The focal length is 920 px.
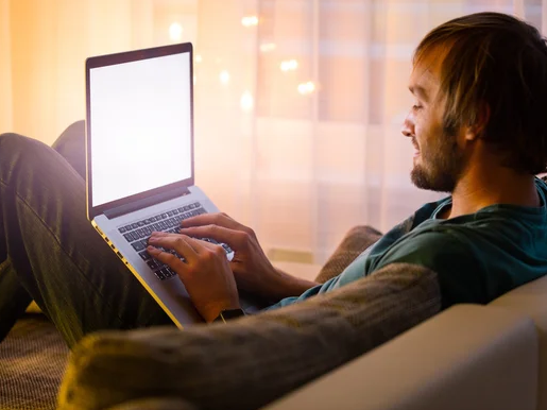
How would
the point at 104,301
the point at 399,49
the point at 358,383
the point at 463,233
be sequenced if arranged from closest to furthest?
the point at 358,383, the point at 463,233, the point at 104,301, the point at 399,49

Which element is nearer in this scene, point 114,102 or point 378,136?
point 114,102

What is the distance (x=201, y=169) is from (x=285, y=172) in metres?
0.29

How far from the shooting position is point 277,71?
3.02 m

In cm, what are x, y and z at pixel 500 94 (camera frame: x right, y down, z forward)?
(36, -18, 146)

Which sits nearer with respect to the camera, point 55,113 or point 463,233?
point 463,233

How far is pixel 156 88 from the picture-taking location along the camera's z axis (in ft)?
6.35

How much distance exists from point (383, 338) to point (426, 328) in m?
0.06

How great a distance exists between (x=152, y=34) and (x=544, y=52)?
1850 mm

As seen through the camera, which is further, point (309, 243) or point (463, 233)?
point (309, 243)

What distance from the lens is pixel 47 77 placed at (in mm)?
3230

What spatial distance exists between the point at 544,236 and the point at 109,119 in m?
0.86

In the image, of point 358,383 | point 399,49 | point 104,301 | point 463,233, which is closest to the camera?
point 358,383

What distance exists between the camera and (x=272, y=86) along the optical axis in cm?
304

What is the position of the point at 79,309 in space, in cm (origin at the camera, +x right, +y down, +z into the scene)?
(-35, 19, 167)

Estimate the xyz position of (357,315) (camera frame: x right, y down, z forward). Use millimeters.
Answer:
(95, 125, 1045)

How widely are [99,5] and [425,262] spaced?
2186mm

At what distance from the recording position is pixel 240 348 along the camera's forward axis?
888 millimetres

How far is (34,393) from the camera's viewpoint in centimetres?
221

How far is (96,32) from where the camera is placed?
313 cm

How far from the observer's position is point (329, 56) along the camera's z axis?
297 cm

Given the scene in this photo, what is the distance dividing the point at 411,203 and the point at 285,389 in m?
2.13

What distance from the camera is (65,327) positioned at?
1702 millimetres
